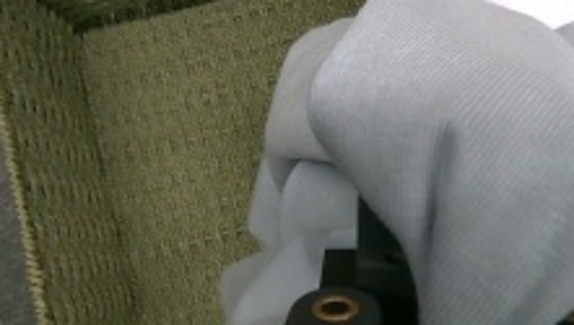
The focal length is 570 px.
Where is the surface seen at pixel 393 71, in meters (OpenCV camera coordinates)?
(0.015, -0.012, 0.076)

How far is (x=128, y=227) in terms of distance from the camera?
0.435 metres

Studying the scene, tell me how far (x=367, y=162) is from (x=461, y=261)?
0.019 metres

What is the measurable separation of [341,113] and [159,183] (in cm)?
37.0

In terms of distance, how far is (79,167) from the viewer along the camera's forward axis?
1.317 ft

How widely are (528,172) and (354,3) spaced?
1.212 ft

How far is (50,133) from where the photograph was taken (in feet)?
1.235

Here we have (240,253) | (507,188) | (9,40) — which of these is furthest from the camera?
(240,253)

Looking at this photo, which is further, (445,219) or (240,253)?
(240,253)

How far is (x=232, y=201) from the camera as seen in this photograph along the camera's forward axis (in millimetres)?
422

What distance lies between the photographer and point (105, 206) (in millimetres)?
422

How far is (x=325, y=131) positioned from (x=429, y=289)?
0.026 m

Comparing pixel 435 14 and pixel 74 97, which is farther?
pixel 74 97

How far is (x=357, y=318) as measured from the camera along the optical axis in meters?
0.071

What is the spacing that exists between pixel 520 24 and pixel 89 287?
344 millimetres

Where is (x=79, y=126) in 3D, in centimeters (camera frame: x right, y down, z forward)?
(-14.3, -2.5, 41.8)

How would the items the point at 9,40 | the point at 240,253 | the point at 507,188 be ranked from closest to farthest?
the point at 507,188, the point at 9,40, the point at 240,253

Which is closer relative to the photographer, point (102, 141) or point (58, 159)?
point (58, 159)

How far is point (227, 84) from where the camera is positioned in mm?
430

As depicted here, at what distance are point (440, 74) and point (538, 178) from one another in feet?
0.062

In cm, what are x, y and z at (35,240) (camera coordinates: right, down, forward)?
(-13.7, 4.3, 32.8)

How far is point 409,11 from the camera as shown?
0.264 ft

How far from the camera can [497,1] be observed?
0.406m
